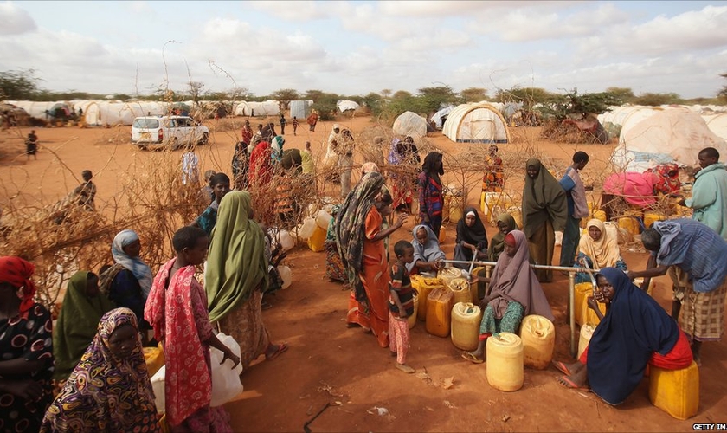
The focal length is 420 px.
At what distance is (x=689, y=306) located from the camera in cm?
377

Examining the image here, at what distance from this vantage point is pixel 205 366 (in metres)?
2.63

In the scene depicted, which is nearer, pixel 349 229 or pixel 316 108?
pixel 349 229

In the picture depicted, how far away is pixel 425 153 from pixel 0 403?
12.5 meters

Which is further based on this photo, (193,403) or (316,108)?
(316,108)

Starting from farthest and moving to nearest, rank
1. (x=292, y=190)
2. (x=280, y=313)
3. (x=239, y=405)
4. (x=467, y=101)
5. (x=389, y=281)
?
(x=467, y=101), (x=292, y=190), (x=280, y=313), (x=389, y=281), (x=239, y=405)

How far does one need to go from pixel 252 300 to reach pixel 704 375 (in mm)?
4116

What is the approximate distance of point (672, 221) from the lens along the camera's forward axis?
3605 millimetres

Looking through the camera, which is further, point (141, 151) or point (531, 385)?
point (141, 151)

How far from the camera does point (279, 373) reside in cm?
376

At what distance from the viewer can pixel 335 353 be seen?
13.3 feet

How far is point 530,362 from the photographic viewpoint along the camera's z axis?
375 cm

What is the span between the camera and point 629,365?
320 centimetres

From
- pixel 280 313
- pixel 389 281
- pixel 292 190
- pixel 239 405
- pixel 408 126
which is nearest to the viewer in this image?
pixel 239 405

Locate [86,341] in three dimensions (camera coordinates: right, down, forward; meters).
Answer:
(-1.96, 0.88, 2.93)

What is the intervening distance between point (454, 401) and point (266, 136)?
24.2 feet

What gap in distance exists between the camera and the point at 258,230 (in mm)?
3512

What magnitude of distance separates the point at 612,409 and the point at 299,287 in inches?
147

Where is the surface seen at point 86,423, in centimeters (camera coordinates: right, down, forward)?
(-144, 107, 216)

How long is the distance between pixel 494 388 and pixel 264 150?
4.77 metres

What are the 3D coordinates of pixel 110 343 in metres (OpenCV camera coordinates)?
(-1.31, 0.66, 2.15)

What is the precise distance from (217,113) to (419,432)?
17.1 feet

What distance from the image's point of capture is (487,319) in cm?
398
